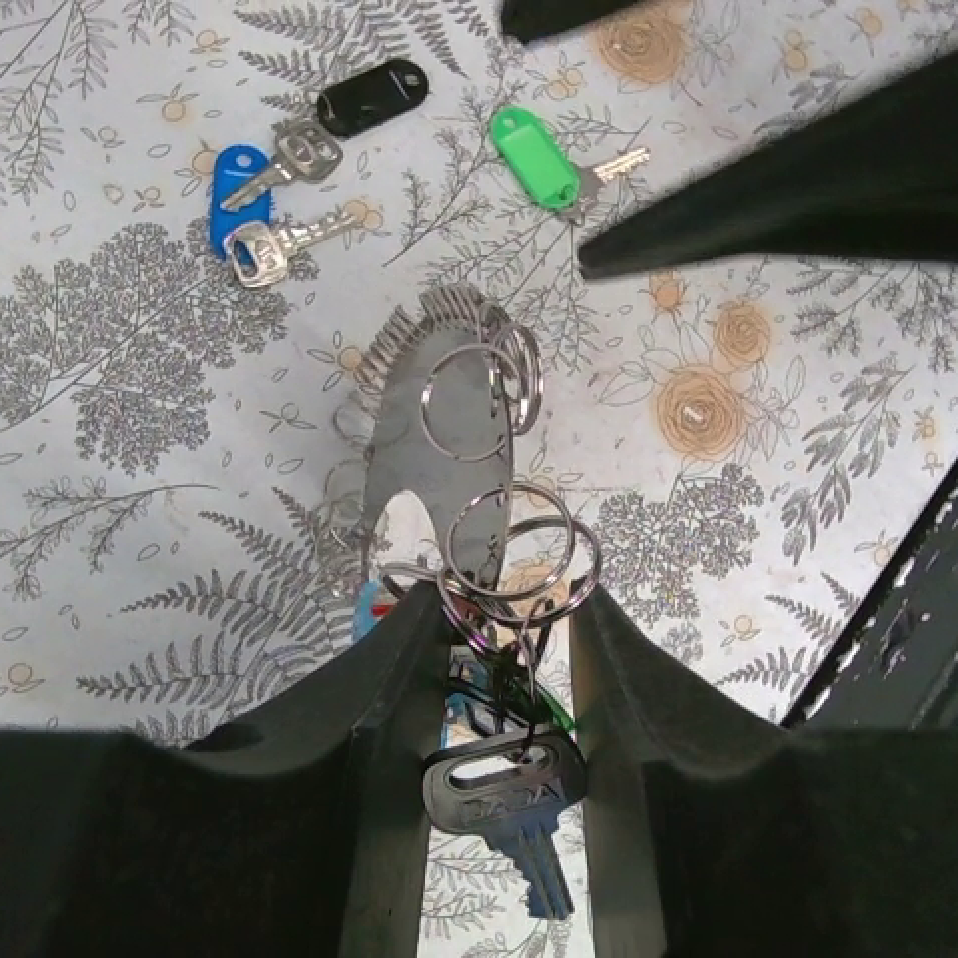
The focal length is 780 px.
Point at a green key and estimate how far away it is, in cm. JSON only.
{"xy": [545, 170], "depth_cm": 32.3}
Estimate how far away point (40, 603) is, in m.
0.27
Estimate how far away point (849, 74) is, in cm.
36.4
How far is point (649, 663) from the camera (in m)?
0.10
